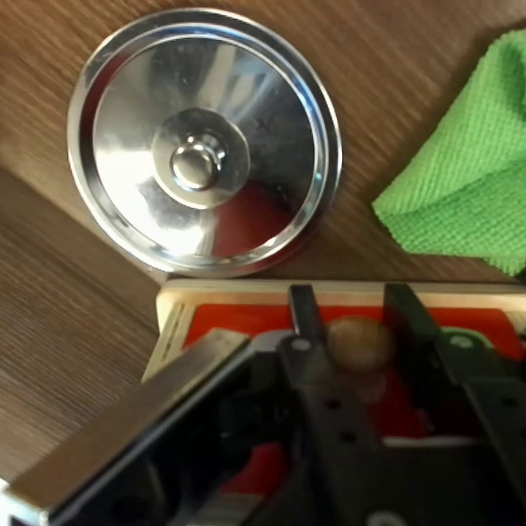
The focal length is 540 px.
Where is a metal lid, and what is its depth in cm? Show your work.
Location: (205, 134)
Edges: (69, 142), (340, 142)
Apparent size = 340 - 69 = 271 px
Actual size: about 9.9 cm
Depth = focal length * actual size / apparent size = 540 * 9.9 / 271 = 19.7 cm
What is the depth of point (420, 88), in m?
0.176
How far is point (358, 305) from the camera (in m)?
0.203
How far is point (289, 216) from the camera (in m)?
0.201
